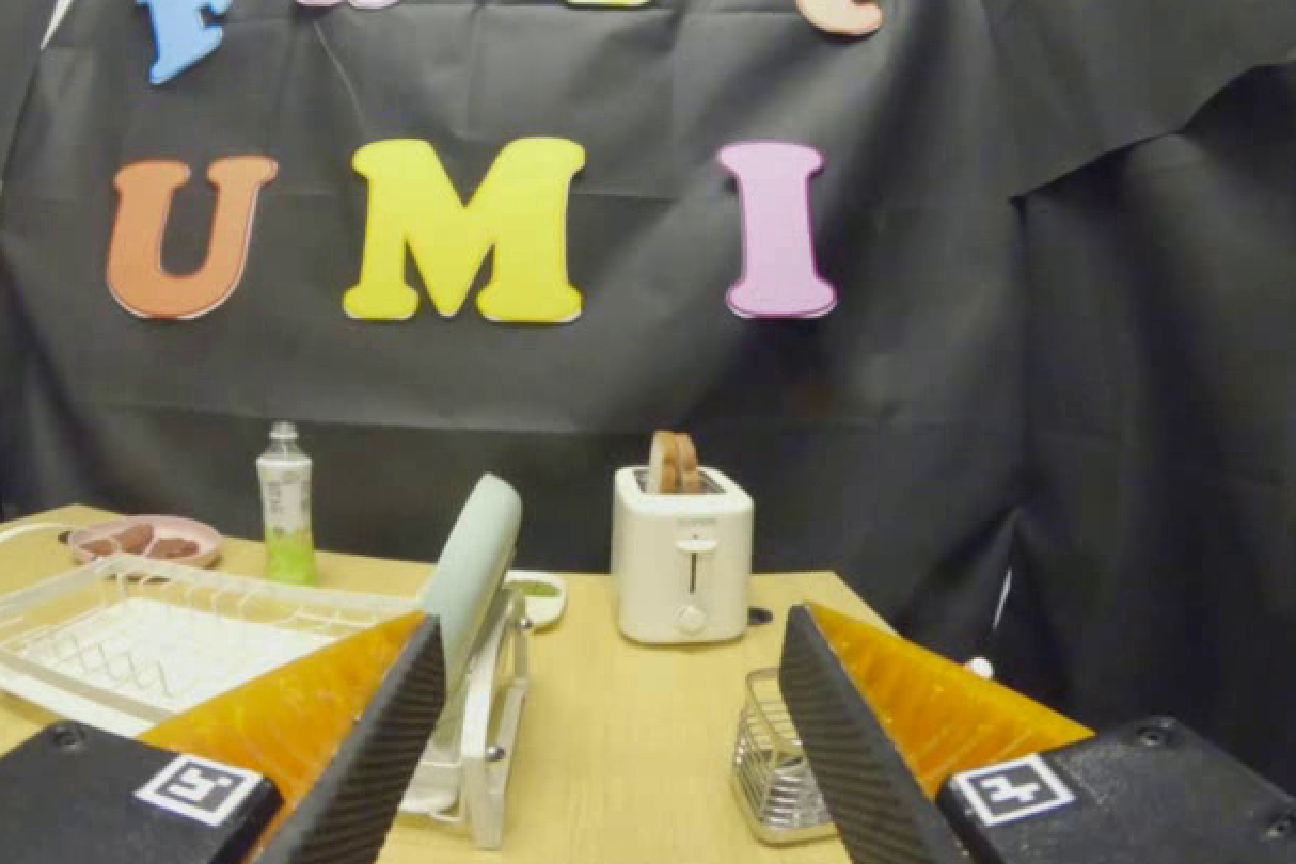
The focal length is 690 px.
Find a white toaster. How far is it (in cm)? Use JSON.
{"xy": [682, 557], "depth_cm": 57.2}
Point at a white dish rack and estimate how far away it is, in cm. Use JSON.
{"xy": [154, 643], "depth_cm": 40.1}
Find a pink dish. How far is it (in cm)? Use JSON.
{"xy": [146, 540], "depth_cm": 67.0}
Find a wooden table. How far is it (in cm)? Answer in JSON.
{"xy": [626, 845], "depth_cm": 26.6}
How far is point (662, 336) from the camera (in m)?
0.926
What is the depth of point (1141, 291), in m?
0.646
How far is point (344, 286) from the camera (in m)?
0.901
